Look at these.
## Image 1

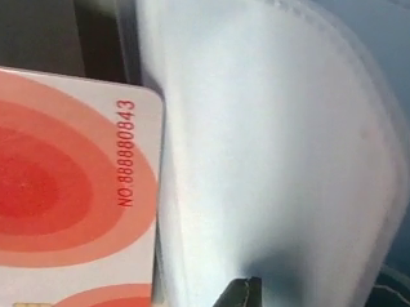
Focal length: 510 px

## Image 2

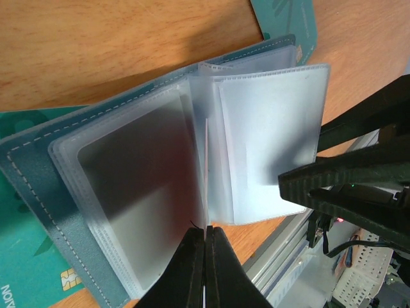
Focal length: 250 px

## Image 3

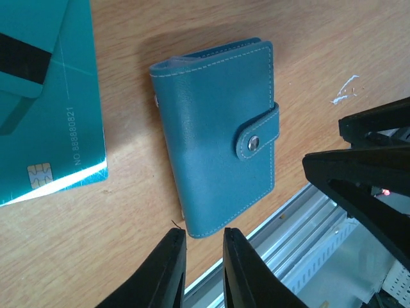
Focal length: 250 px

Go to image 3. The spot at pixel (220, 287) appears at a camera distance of 22.9 cm.
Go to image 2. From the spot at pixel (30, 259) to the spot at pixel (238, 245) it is 16.3 cm.
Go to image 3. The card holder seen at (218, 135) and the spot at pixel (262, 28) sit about 7.6 cm from each other.
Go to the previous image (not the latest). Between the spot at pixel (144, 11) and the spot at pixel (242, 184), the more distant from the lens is the spot at pixel (242, 184).
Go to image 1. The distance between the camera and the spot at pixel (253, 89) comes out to 7.2 cm.
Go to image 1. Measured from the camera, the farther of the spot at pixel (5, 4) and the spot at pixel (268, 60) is the spot at pixel (5, 4).
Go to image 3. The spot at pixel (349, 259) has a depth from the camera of 42.7 cm.
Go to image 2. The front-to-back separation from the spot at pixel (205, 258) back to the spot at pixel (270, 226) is 18.2 cm.
